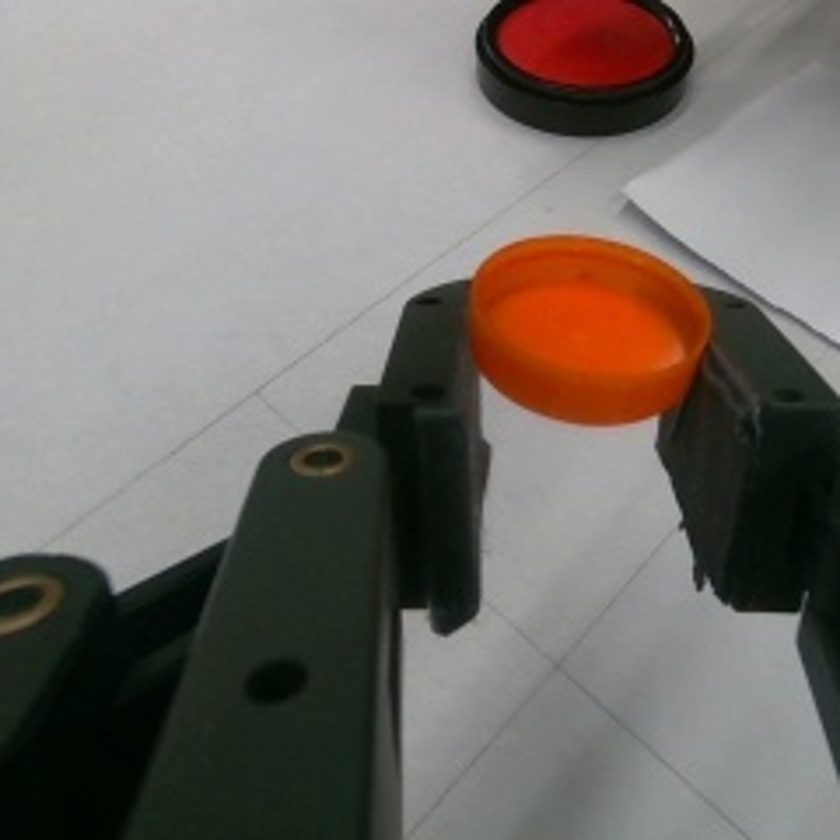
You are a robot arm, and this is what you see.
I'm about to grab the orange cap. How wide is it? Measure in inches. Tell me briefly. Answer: The orange cap has a width of 1.3 inches.
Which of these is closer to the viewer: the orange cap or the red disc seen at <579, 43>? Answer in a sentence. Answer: Of the orange cap and the red disc seen at <579, 43>, nearest the camera position is the orange cap.
